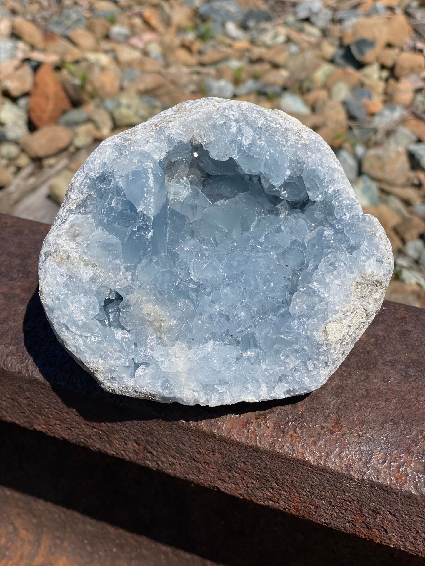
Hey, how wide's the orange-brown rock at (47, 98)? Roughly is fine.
approx. 3 cm

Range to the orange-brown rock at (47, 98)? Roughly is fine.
approx. 62 cm

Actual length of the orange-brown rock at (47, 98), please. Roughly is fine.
approx. 5 cm

